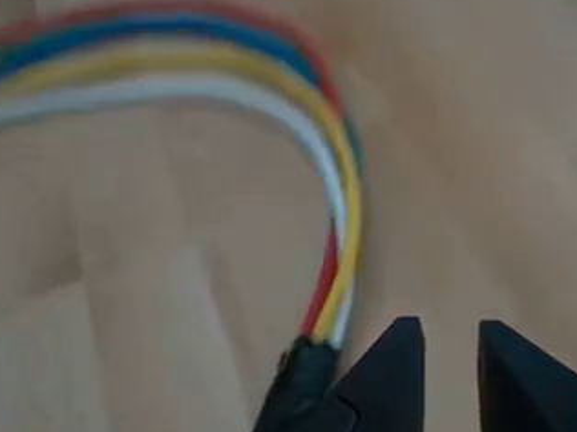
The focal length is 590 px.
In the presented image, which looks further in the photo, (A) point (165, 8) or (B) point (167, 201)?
(A) point (165, 8)

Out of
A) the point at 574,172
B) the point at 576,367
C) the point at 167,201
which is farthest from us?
the point at 167,201

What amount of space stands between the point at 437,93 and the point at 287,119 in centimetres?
6.2

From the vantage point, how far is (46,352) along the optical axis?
0.745 ft

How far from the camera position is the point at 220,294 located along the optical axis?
0.217 m

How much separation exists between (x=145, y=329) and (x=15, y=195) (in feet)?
0.320

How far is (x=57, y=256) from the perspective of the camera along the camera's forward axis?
0.820ft

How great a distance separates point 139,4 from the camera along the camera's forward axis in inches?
12.52

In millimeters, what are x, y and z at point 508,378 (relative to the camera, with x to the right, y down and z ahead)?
(29, 22, 75)

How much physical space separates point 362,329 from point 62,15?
241 mm

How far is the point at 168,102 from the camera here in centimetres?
27.8

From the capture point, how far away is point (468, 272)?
195 mm

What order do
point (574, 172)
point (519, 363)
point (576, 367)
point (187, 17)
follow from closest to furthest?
point (519, 363) → point (576, 367) → point (574, 172) → point (187, 17)

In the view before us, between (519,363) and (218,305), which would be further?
(218,305)

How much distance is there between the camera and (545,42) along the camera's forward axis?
236 millimetres

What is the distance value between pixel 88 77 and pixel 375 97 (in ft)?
0.462

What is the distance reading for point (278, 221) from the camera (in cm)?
22.6

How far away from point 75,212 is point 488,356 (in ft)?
0.696

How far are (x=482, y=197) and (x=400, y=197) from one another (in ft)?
0.100

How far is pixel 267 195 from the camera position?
234 mm

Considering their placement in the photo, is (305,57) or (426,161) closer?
(426,161)

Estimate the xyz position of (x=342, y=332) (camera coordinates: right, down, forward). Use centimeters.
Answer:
(1.8, 3.8, 19.2)

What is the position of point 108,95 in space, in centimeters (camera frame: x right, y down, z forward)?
(-8.0, -5.4, 28.8)
